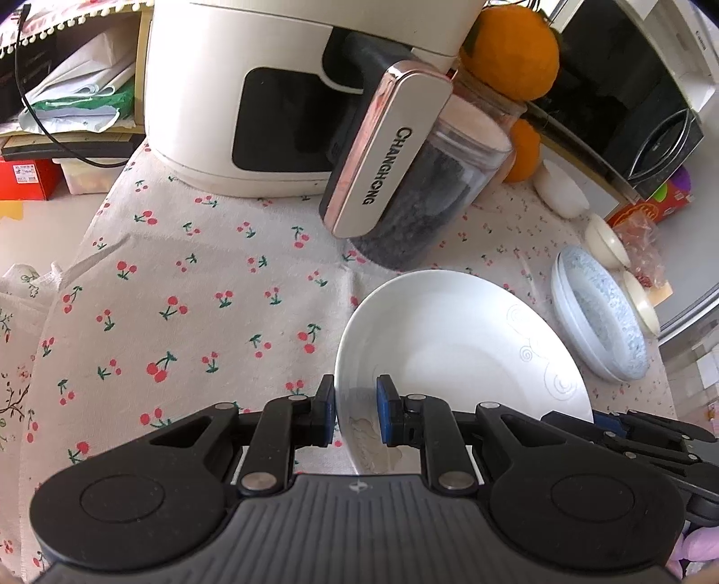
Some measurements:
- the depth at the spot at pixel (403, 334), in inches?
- The depth is 7.6 inches.
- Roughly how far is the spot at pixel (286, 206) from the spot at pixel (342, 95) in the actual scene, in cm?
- About 9.7 centimetres, straight-line.
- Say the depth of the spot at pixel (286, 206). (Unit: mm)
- About 240 millimetres.
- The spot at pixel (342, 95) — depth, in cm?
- Looks like 17.0 centimetres.
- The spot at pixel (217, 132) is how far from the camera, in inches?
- 6.8 inches or so.
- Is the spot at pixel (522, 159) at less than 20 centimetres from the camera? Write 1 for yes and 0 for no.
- 0
